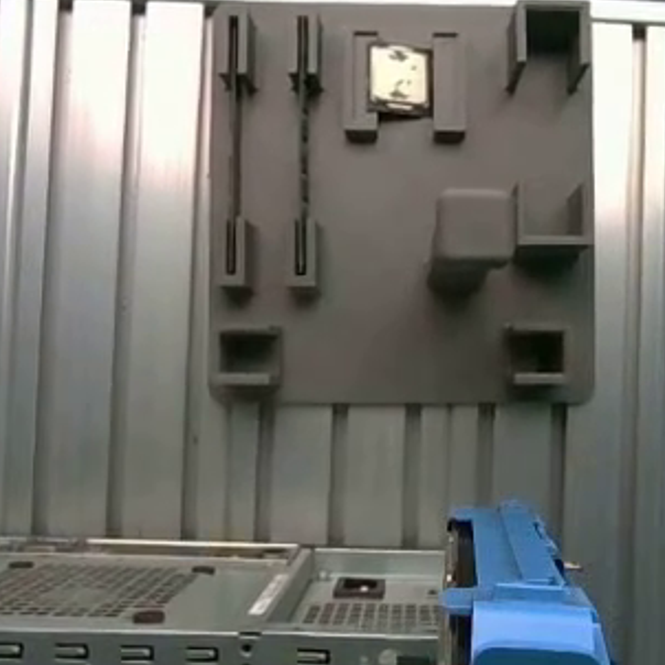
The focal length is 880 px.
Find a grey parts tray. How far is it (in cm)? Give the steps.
Pixel: (404, 150)
Edges: (397, 6), (401, 400)
Span in the image = √((401 − 397)² + (400 − 6)²) = 394 px
Actual span ≈ 21.1 cm
Depth = focal length × actual span ÷ span in the image = 880 × 21.1 ÷ 394 = 47.1 cm
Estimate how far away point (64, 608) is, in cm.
31.8
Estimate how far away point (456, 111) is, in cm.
46.3
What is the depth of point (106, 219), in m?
0.468
